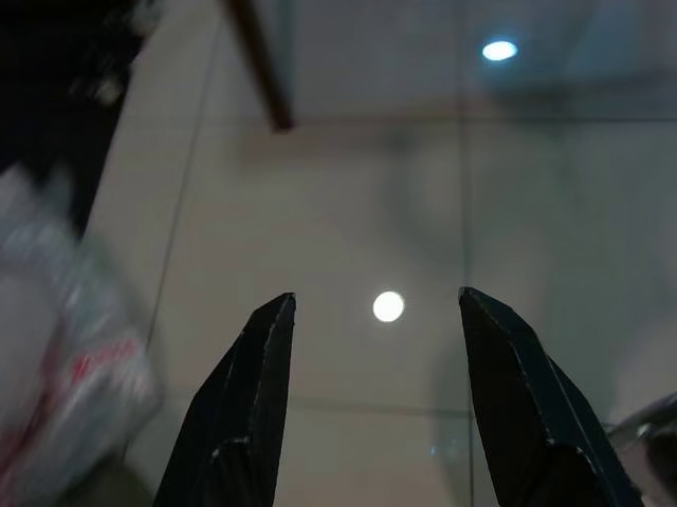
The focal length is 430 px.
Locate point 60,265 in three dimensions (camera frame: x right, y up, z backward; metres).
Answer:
(-0.516, -0.025, -0.784)

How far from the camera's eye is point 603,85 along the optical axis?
898 mm

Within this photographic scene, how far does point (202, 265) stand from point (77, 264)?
227 millimetres

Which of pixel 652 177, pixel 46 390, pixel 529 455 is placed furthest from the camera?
pixel 652 177

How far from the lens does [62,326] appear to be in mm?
712

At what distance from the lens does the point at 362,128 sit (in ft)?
3.08

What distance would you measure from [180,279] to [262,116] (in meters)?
0.40

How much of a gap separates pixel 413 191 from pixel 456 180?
0.300 ft

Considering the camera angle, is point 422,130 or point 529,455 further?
point 422,130

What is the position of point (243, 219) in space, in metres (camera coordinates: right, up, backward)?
(-0.203, 0.067, -0.883)

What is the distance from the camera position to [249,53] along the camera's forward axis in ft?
2.54

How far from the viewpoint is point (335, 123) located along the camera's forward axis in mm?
949

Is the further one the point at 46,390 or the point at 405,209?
the point at 405,209

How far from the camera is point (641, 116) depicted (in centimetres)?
87.3

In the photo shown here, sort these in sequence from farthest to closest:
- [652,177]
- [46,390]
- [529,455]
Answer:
[652,177]
[46,390]
[529,455]

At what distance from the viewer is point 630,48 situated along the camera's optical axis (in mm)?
914

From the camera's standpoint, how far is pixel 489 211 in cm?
84.4

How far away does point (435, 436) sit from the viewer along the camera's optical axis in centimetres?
69.9

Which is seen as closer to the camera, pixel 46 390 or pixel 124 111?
pixel 46 390

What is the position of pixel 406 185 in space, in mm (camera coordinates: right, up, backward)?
(127, 134, -874)

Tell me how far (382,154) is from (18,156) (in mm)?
825

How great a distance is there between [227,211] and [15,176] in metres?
0.47

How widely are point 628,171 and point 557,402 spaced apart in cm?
95.6
